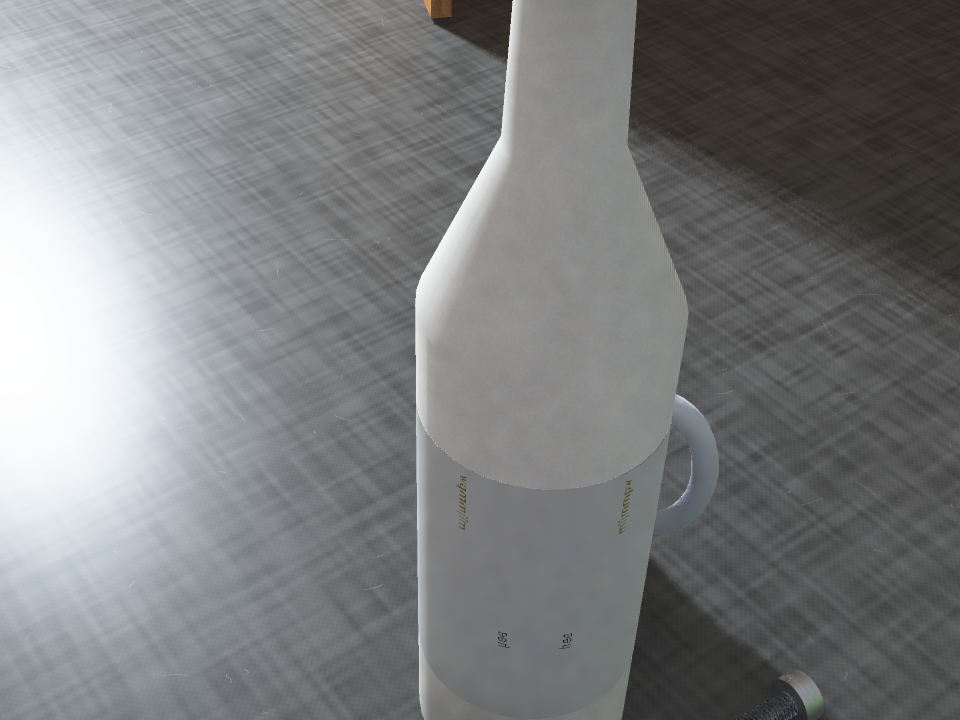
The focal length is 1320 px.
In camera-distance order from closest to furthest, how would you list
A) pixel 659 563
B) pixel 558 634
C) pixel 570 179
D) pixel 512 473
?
pixel 570 179, pixel 512 473, pixel 558 634, pixel 659 563

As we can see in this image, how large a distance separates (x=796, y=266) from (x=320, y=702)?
0.353 m

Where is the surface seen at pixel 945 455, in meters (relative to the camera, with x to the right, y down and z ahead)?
(0.208, 0.043, 0.589)

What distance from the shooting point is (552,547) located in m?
0.378

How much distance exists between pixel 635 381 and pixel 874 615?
0.231m

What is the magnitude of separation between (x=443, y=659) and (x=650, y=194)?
37.6 cm

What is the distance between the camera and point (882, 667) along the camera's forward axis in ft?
1.645

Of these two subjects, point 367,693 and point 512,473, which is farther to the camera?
point 367,693

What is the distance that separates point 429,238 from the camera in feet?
2.306

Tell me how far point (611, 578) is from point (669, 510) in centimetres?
11.7

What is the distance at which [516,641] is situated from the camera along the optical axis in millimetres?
407

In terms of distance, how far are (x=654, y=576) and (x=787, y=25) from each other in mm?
504

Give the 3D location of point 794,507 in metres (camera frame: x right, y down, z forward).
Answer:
(0.134, 0.063, 0.563)

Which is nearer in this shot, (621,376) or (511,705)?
(621,376)

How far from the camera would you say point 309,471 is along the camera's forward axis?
1.875ft

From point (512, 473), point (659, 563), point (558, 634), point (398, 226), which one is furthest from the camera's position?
point (398, 226)

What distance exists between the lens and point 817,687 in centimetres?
47.2

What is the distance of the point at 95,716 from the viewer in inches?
18.77

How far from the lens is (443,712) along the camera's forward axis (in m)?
0.454

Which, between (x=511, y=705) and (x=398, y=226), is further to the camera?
(x=398, y=226)

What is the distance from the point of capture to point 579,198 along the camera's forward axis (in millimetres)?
323

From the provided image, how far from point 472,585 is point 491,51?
536mm

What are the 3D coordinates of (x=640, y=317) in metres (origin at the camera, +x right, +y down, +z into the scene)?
(0.041, -0.011, 0.340)
